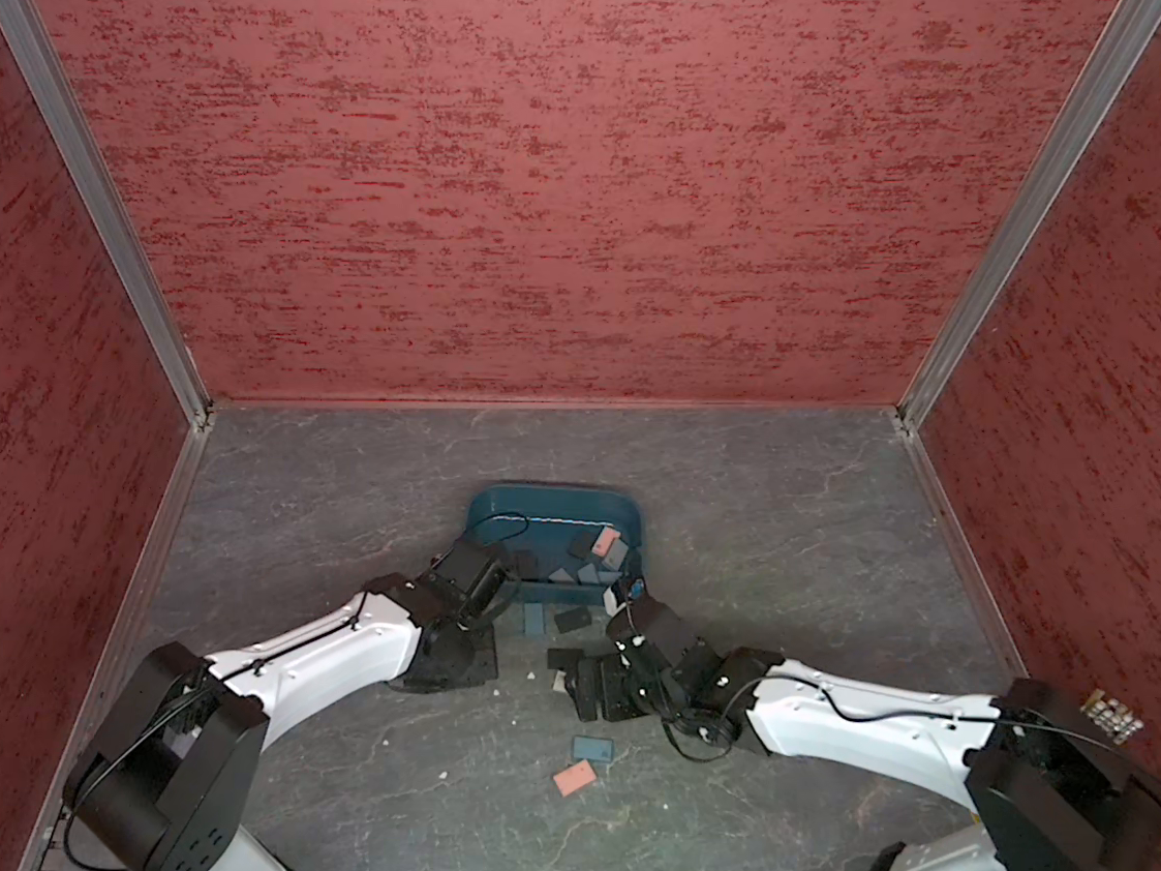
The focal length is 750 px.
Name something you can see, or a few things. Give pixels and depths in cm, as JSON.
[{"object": "pink eraser", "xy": [580, 776], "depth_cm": 85.4}]
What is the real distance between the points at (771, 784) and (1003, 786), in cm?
45.4
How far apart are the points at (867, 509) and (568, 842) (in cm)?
65.3
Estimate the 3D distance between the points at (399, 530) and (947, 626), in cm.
75.7
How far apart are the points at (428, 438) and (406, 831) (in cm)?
58.3
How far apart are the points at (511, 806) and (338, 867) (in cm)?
19.4
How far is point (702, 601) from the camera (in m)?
1.00
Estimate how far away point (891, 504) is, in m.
1.12
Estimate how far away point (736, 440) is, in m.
1.20
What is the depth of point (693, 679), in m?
0.68
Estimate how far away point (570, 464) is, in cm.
115.9
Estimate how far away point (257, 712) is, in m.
0.47
